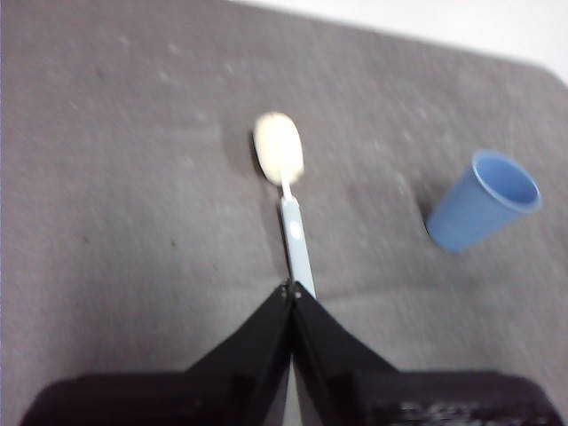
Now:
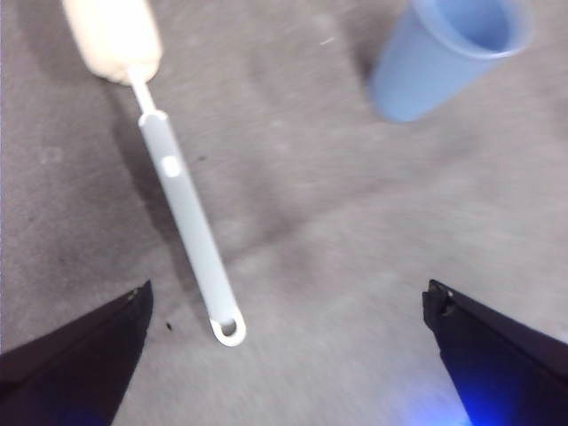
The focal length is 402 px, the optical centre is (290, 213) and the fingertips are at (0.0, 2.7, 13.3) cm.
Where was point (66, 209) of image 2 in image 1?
[225, 241]
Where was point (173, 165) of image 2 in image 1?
[297, 231]
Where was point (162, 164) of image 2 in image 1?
[290, 229]
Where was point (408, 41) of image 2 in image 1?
[461, 192]
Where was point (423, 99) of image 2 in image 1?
[467, 233]
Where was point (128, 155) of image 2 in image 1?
[266, 222]
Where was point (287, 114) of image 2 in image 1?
[369, 225]
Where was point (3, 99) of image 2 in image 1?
[203, 173]
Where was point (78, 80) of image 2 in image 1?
[247, 174]
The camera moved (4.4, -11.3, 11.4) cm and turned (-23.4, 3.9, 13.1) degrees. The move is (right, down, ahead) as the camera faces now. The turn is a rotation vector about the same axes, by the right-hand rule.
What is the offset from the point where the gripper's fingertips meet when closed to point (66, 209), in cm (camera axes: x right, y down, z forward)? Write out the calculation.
In image 1: (225, 241)
Lens distortion: small
With the camera's turn undone = (225, 241) rotated by (23.4, -3.9, -13.1) degrees = (181, 91)
Parallax in y = 91 − 209 = -118 px
Pixels from centre = 91 − 213 = -122 px
Depth = (focal length × move down − pixels from centre × move ahead) / parallax = (402 × (-11.3) − (-122) × 11.4) / (-118) = (-4542.6 − (-1390.8)) / (-118) = -3151.8 / (-118) = 26.7 cm
Right of the camera = (x − centre x) × depth / focal length = (66 − 290) × 26.7 / 402 = -14.9 cm
Down from the camera = (y − centre y) × depth / focal length = (209 − 213) × 26.7 / 402 = -0.3 cm
From the fingertips = (right, down, depth) − fingertips = (-14.9, -0.3, 26.7) − (0.0, 2.7, 13.3) = (-14.9, -3.0, 13.4) cm
Would closing now pinch that exact spot? no
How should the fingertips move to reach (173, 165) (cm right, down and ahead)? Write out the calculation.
In image 1: (297, 231)
Lens distortion: small
With the camera's turn undone = (297, 231) rotated by (23.4, -3.9, -13.1) degrees = (253, 62)
Parallax in y = 62 − 165 = -103 px
Pixels from centre = 62 − 213 = -151 px
Depth = (focal length × move down − pixels from centre × move ahead) / parallax = (402 × (-11.3) − (-151) × 11.4) / (-103) = (-4542.6 − (-1721.4)) / (-103) = -2821.2 / (-103) = 27.4 cm
Right of the camera = (x − centre x) × depth / focal length = (173 − 290) × 27.4 / 402 = -8.0 cm
Down from the camera = (y − centre y) × depth / focal length = (165 − 213) × 27.4 / 402 = -3.3 cm
From the fingertips = (right, down, depth) − fingertips = (-8.0, -3.3, 27.4) − (0.0, 2.7, 13.3) = (-8.0, -6.0, 14.1) cm
Would closing now pinch that exact spot? no
